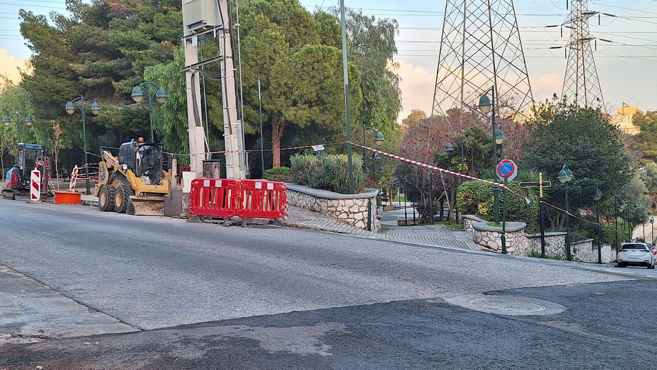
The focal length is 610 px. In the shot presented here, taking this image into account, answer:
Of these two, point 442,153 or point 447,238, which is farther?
point 442,153

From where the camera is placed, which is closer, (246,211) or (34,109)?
(246,211)

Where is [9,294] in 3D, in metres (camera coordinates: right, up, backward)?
(-4.23, -1.45, -8.10)

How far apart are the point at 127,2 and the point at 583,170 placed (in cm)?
3254

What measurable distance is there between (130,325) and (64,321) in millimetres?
795

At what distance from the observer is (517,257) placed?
14523 millimetres

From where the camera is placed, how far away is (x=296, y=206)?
82.8 ft

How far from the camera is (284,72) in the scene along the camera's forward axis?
3597cm

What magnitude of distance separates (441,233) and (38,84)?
32810 mm

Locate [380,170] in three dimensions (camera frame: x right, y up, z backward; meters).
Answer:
(3.34, 0.95, -39.38)

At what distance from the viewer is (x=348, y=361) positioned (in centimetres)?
532

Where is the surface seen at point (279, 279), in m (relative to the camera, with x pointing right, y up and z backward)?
(-0.76, -1.47, -9.51)

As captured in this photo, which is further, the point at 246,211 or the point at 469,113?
the point at 469,113

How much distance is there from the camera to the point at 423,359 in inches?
212

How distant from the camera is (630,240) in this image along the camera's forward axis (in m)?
44.6

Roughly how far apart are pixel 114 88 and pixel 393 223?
22.2 m

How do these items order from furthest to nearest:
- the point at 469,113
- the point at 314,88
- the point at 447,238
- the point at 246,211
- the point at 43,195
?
the point at 469,113 → the point at 314,88 → the point at 43,195 → the point at 447,238 → the point at 246,211

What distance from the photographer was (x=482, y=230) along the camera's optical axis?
2058 cm

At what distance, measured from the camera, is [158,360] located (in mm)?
5234

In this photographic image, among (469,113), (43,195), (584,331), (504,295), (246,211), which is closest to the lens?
(584,331)

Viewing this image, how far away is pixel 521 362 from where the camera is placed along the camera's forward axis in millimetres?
5359

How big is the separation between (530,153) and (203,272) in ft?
90.0

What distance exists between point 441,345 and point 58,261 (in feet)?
24.9
